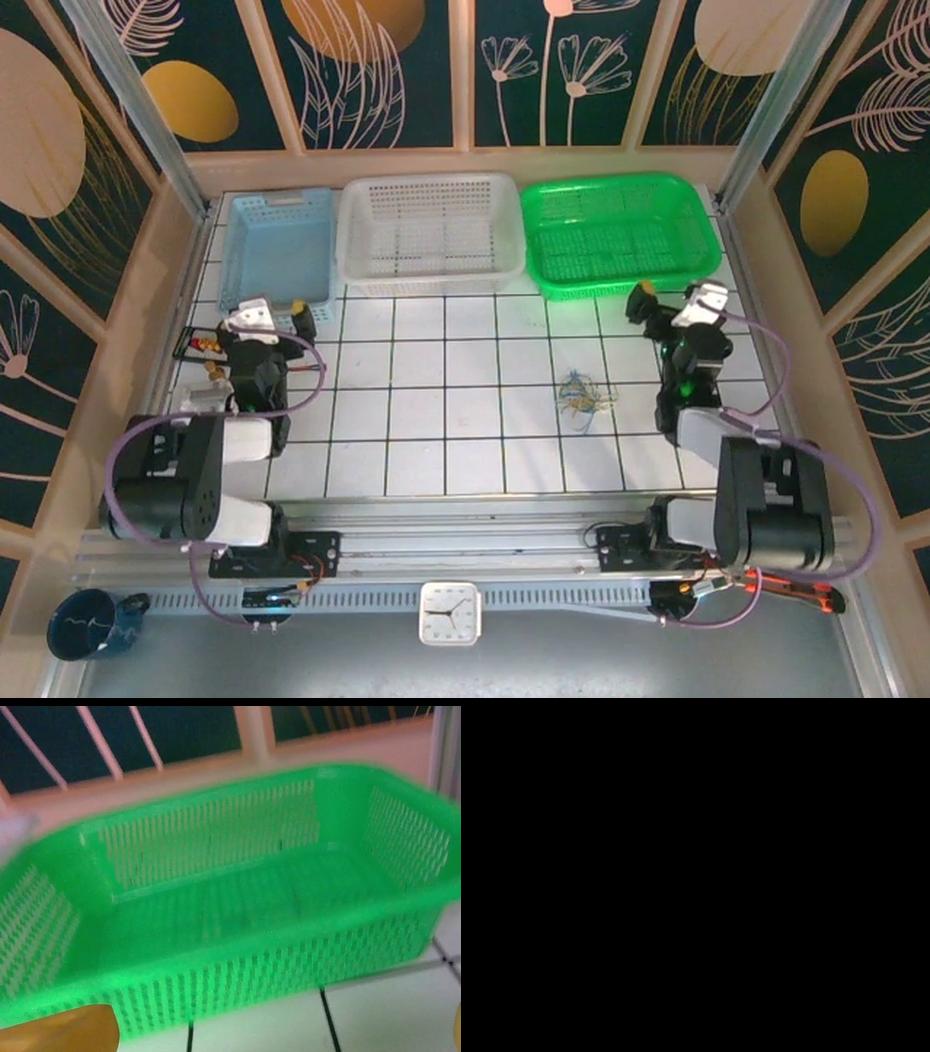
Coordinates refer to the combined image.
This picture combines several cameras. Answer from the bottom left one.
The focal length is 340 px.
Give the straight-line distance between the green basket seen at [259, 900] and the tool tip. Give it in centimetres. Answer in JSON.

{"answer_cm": 26.4}

